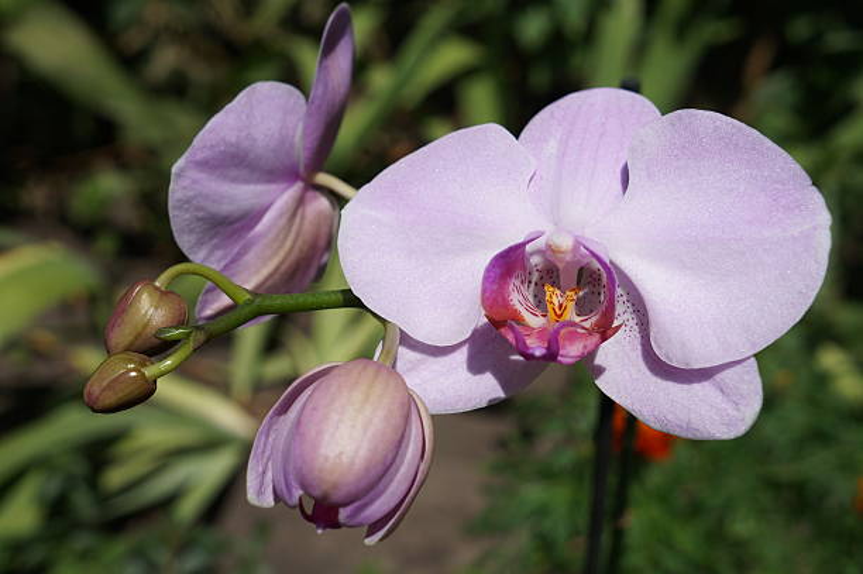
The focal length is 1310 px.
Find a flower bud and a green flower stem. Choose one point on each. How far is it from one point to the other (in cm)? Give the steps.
Flower bud: pixel (344, 449), depth ≈ 23.5 cm
Green flower stem: pixel (246, 316), depth ≈ 25.0 cm
Gap across the image ≈ 3.1 cm
Depth gap = 25.0 − 23.5 = 1.5 cm
Straight-line distance = √(gap across the image² + depth gap²) = √(3.1² + 1.5²) = 3.4 cm
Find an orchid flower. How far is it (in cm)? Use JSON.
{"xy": [592, 258], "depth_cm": 26.2}
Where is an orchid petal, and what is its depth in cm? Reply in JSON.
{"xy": [718, 237], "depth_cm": 25.1}
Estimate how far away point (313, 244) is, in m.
0.29
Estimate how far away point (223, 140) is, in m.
0.26
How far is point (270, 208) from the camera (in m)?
0.29
